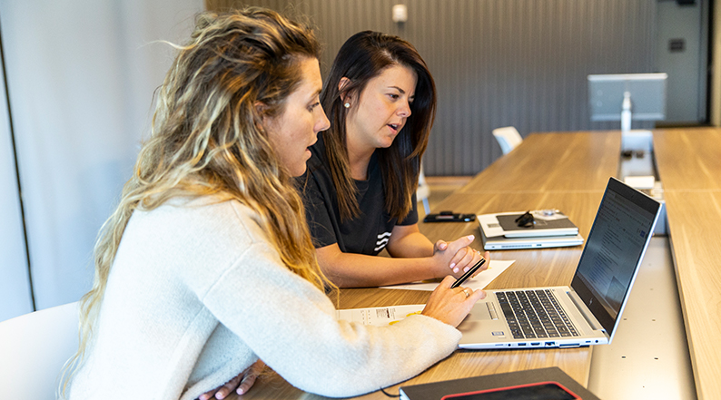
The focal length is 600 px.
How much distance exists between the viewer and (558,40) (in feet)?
23.6

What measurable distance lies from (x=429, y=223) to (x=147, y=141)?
1336 mm

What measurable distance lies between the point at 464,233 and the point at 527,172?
1.39 metres

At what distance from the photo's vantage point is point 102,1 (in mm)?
2754

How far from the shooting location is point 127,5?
2904mm

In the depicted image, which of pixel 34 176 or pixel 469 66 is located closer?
pixel 34 176

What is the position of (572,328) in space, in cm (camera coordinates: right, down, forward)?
(39, 24, 110)

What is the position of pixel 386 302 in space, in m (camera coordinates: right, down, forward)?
(0.06, 0.24, 1.38)

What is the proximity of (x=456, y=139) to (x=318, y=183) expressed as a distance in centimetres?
625

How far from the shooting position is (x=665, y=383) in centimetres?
117

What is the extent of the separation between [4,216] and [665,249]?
8.25ft

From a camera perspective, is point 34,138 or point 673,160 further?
point 673,160

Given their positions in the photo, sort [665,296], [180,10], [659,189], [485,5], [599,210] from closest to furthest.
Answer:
[599,210] → [665,296] → [659,189] → [180,10] → [485,5]

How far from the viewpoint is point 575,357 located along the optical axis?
102 cm

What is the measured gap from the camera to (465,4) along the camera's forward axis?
7.27m

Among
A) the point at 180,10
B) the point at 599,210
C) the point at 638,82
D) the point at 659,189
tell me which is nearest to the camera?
the point at 599,210

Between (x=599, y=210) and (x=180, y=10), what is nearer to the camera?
(x=599, y=210)

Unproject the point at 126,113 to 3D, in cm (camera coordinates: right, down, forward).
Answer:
(-114, -42, 291)

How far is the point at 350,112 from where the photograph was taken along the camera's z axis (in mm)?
1686

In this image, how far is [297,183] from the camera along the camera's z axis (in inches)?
58.6

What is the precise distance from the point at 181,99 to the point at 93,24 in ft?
6.96

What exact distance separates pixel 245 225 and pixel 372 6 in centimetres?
714

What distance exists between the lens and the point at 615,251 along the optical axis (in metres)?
1.13
